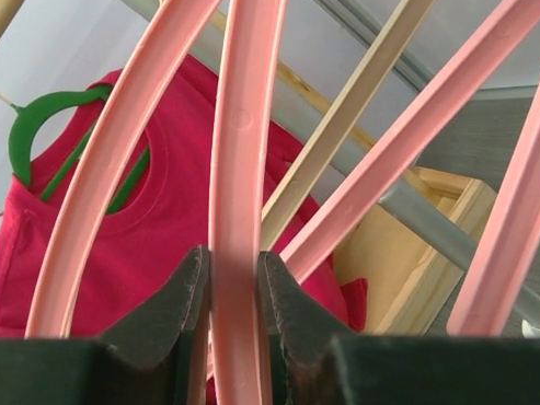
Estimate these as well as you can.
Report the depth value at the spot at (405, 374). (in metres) 0.033 metres.
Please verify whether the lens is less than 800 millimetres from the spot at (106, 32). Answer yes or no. Yes.
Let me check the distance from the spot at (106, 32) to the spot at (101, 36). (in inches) 0.4 inches.
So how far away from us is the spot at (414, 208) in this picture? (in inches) 12.9 inches.
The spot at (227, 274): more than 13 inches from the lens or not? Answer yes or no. No.
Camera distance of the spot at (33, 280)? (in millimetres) 423 millimetres.
